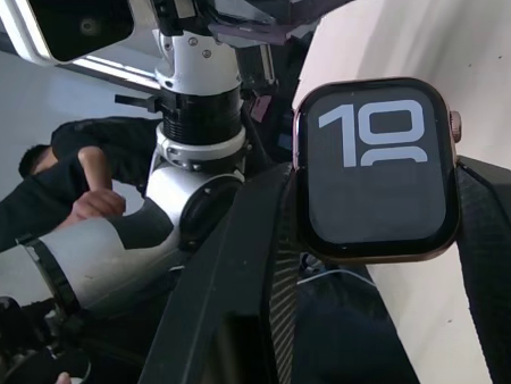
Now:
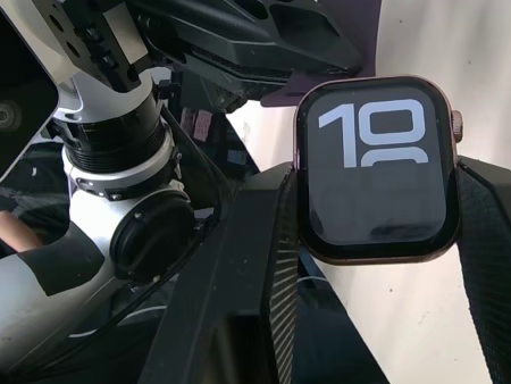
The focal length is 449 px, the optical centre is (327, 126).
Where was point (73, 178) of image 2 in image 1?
[163, 149]
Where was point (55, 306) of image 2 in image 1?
[129, 259]
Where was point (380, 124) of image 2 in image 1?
moved
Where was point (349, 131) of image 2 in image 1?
moved
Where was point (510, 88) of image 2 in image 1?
out of view
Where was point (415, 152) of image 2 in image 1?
moved
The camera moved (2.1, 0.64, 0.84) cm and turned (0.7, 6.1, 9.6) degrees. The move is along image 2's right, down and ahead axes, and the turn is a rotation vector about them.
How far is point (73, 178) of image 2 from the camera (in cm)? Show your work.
Same point in image 1: (163, 149)
Lens distortion: small
With the camera's turn undone = (163, 149) rotated by (-0.7, -6.1, -9.6) degrees = (113, 188)
Parallax in x = 113 − 73 = 40 px
Pixels from centre = 113 − 327 = -214 px
Depth = (focal length × move right − pixels from centre × move ahead) ÷ parallax = (449 × 2.1 − (-214) × 0.84) ÷ 40 = (942.9 − (-179.76)) ÷ 40 = 1122.66 ÷ 40 = 28.1 cm
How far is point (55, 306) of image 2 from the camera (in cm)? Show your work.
Same point in image 1: (129, 259)
Lens distortion: small
With the camera's turn undone = (129, 259) rotated by (-0.7, -6.1, -9.6) degrees = (96, 309)
Parallax in x = 96 − 55 = 41 px
Pixels from centre = 96 − 327 = -231 px
Depth = (focal length × move right − pixels from centre × move ahead) ÷ parallax = (449 × 2.1 − (-231) × 0.84) ÷ 41 = (942.9 − (-194.04)) ÷ 41 = 1136.94 ÷ 41 = 27.7 cm
